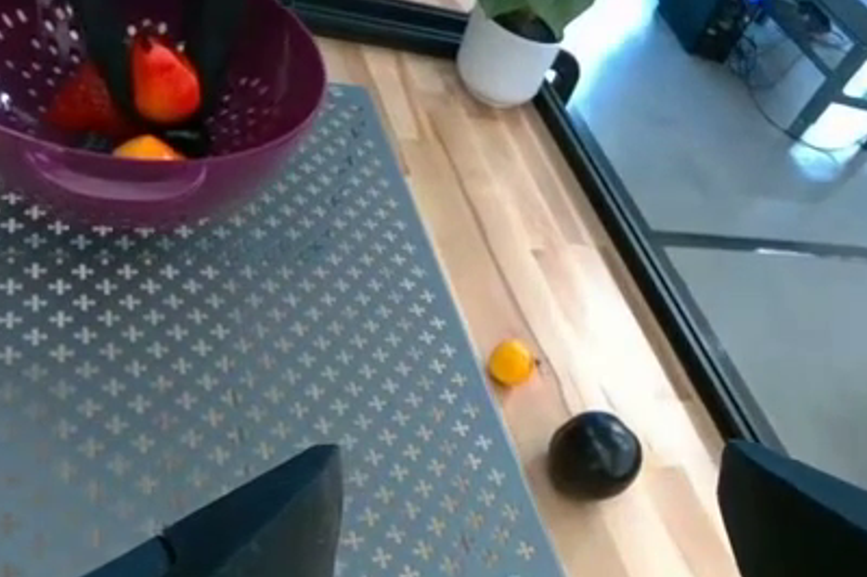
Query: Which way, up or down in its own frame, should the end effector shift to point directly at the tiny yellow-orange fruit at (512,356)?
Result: Down
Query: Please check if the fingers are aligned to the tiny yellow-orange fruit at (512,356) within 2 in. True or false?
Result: False
